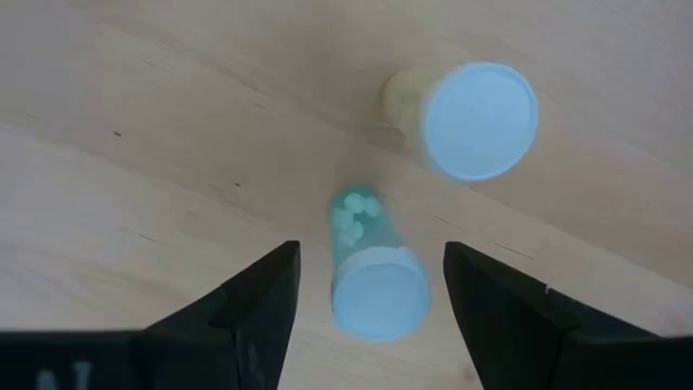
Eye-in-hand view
- Depth reading at the surface at <24, 90>? Reply in plain English.
- 0.122 metres.
- What's the depth of the surface at <376, 258> in this frame? Reply in plain English.
- About 0.086 metres from the camera.
- Is the surface at <327, 115> more than 0.071 metres from where the picture was taken? (Y/N)
- Y
